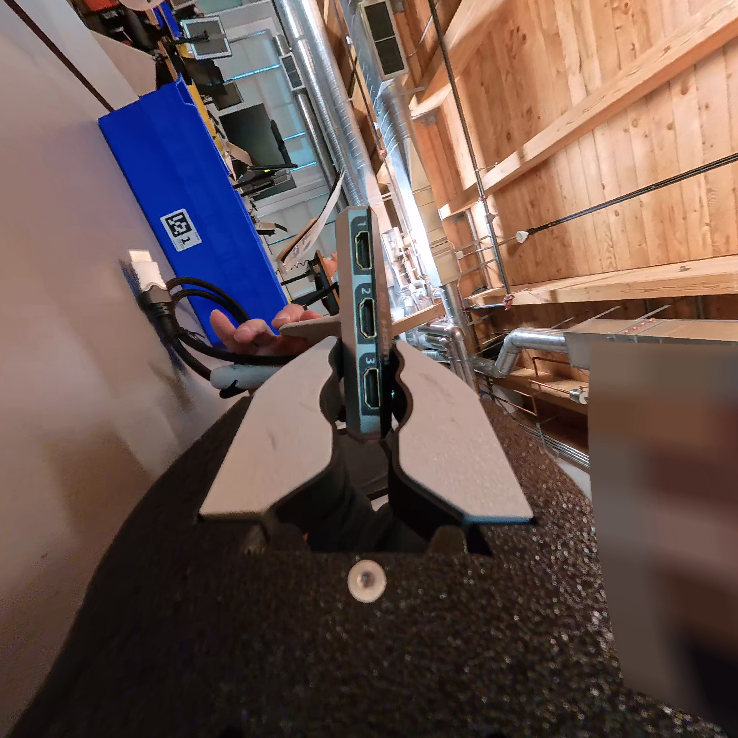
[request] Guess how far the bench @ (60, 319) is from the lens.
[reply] Around 162 mm.
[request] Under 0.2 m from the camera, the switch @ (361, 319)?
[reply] Yes.
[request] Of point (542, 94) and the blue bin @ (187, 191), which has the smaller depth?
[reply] The blue bin @ (187, 191).
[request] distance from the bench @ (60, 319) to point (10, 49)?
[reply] Around 246 mm.
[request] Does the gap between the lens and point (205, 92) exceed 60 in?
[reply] Yes.
